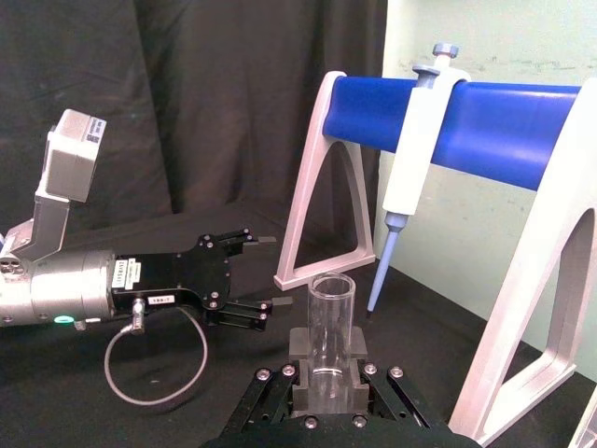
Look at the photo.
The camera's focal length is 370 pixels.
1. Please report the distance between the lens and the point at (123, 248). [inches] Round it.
approx. 24 in
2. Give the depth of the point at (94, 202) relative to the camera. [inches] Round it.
approx. 26 in
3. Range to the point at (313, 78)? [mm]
approx. 762 mm
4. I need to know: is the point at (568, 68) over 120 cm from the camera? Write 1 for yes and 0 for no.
0
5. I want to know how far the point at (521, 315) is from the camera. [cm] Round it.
approx. 25 cm
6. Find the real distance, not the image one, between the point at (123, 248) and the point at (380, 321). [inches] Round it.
approx. 17 in
